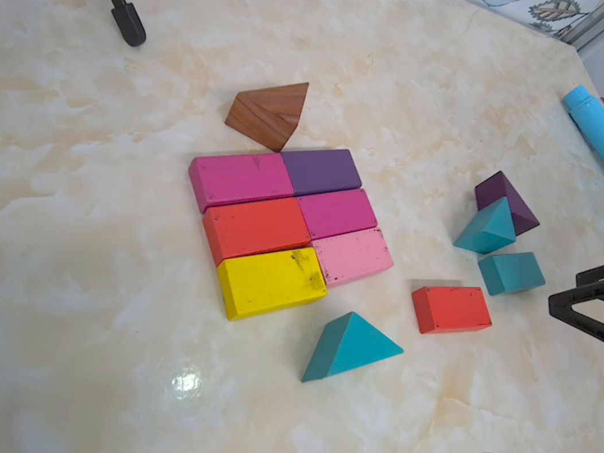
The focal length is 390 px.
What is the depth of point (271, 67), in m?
0.299
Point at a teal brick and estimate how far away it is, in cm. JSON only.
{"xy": [485, 236], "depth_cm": 31.0}
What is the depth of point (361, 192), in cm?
27.5
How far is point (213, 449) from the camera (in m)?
0.188
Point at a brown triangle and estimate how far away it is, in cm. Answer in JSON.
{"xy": [265, 112], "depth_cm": 24.3}
